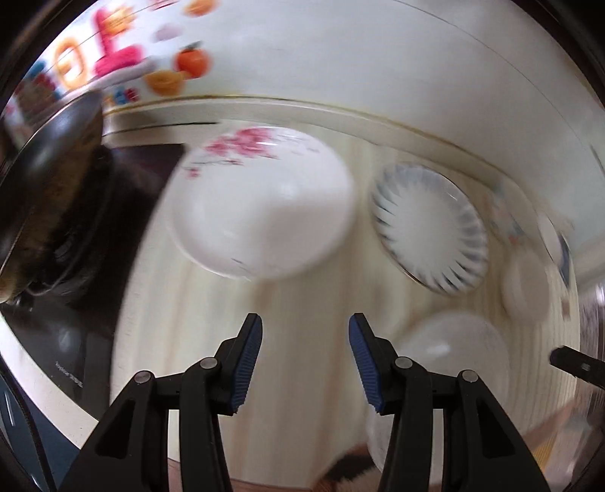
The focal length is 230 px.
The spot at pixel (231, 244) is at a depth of 9.5 inches.
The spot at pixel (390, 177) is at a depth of 11.9 inches.
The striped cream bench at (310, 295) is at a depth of 9.1 inches.
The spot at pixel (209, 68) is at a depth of 9.6 inches.
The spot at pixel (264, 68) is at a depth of 9.9 inches.
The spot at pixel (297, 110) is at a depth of 12.1 inches.
